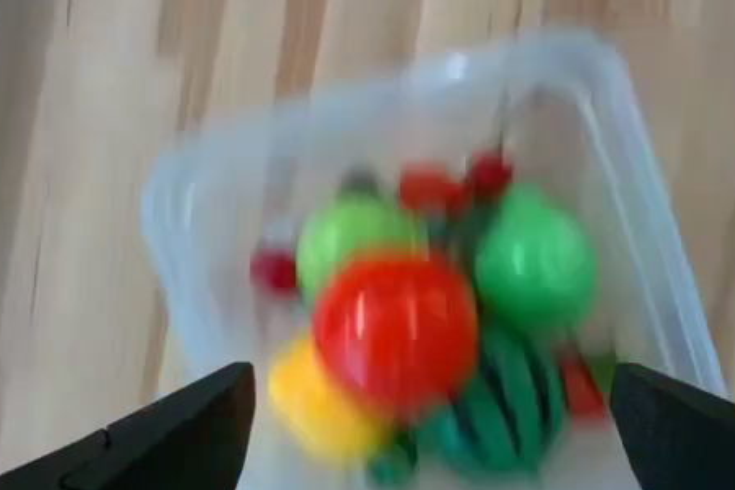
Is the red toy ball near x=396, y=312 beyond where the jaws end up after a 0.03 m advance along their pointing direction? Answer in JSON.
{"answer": true}
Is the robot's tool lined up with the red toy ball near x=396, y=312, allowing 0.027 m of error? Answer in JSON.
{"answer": true}
